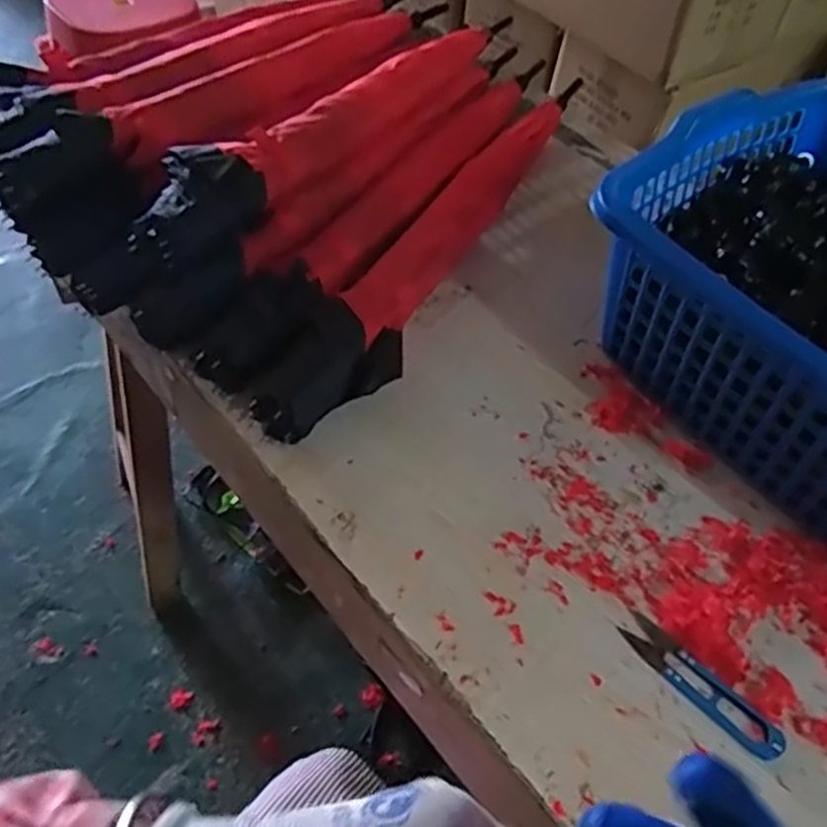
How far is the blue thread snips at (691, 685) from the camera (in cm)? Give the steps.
Opposite edges: (618, 625), (774, 759)
Actual size ≈ 13.3 cm
Apparent size = √((774 - 618)² + (759 - 625)²) = 206 px
Focal length ≈ 740 px
Distance from the camera = focal length × actual size / apparent size = 740 × 13.3 / 206 = 47.8 cm
